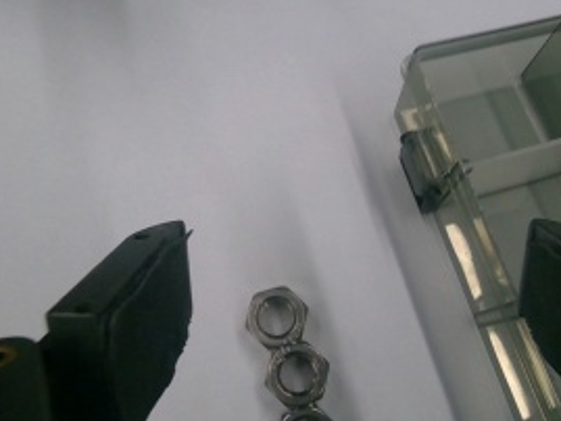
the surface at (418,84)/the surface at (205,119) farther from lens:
The surface at (205,119).
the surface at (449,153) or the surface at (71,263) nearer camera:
The surface at (449,153).
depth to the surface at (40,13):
222 millimetres.
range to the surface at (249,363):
170 millimetres.
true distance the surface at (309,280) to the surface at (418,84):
85 millimetres.
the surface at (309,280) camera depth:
179 millimetres.
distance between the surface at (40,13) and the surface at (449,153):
199 millimetres.
